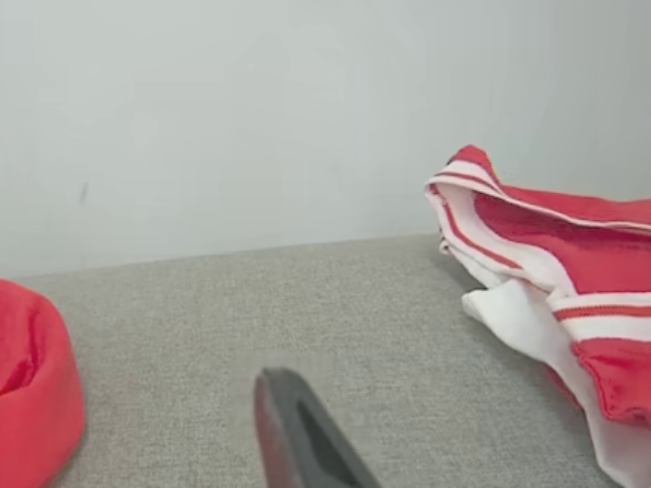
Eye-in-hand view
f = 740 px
From the viewpoint of this photo, the spot at 442,454 is 24 cm away.
A string stretched from the spot at 442,454 to the spot at 336,101 would measure 35 cm.
From the spot at 599,17 to the spot at 275,231 it is 25 cm.
In camera coordinates, the spot at 297,226 has a depth of 57 cm.
